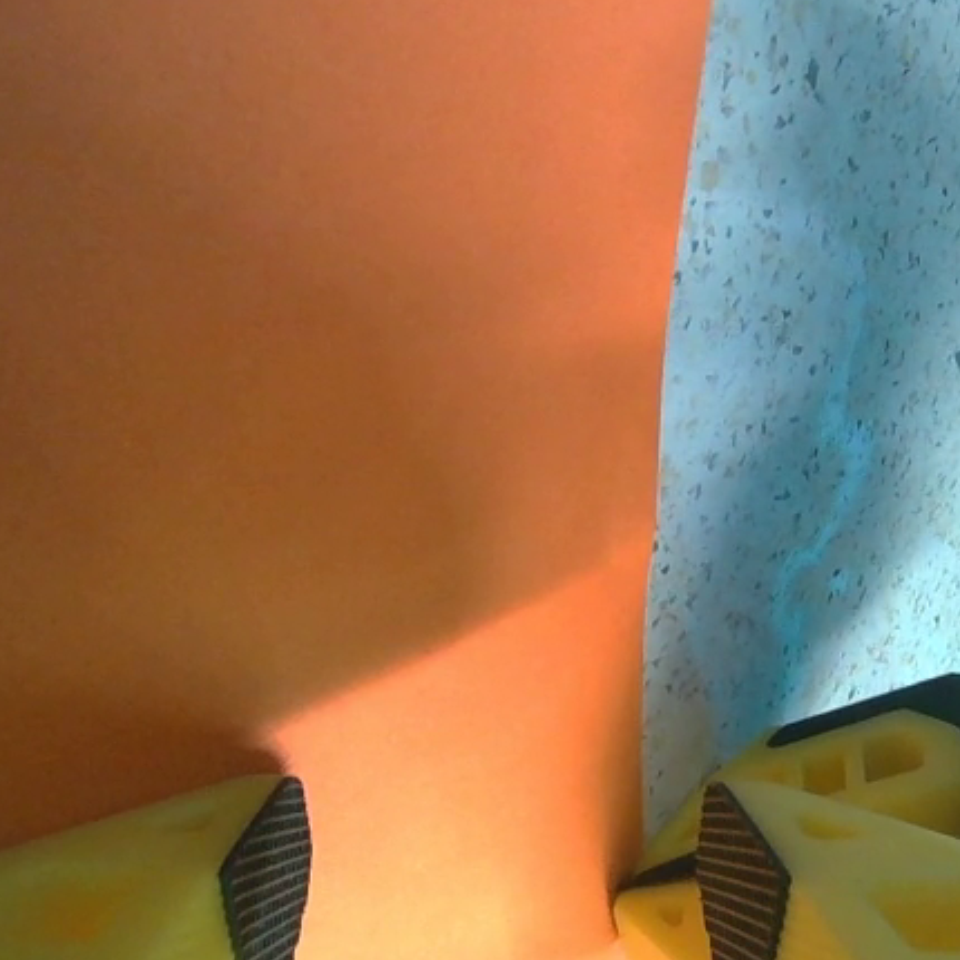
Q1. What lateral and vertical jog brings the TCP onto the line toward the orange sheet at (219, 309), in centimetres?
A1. Left 2.4 cm, then up 5.4 cm.

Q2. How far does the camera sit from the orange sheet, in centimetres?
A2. 7.3 cm.

